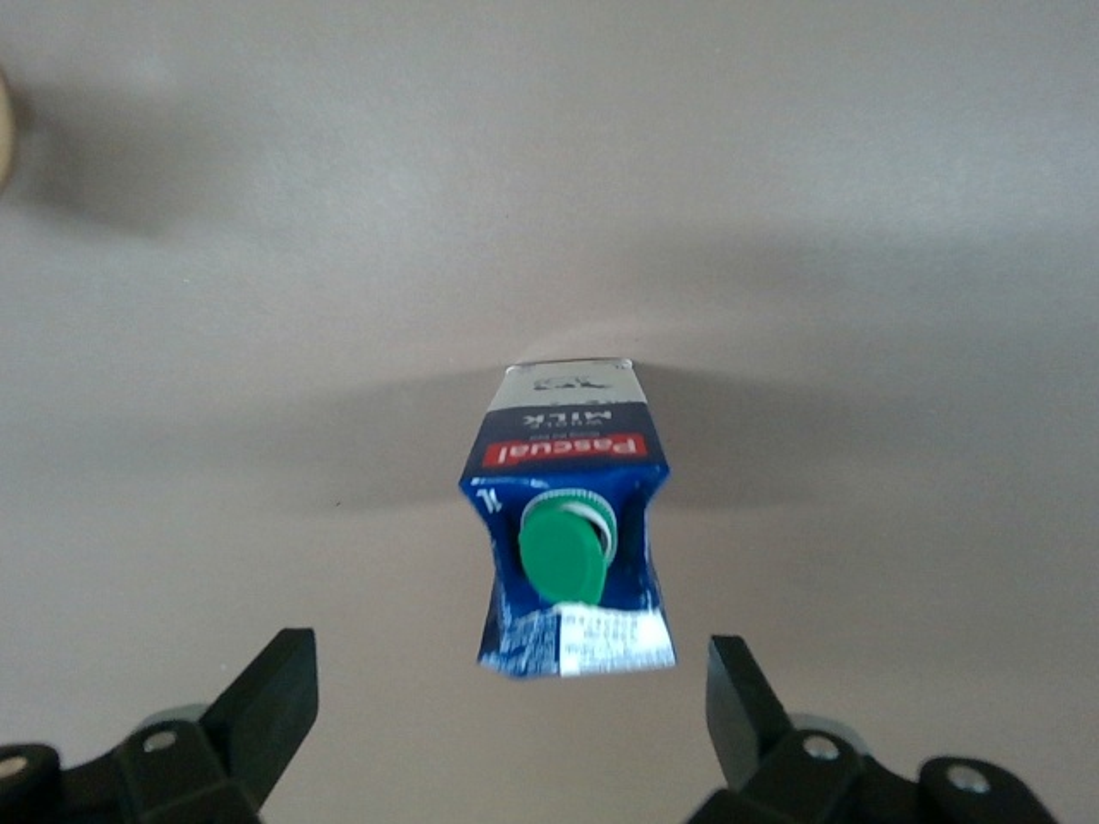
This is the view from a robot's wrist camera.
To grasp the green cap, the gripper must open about 3.1 cm.
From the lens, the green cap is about 20.7 cm away.
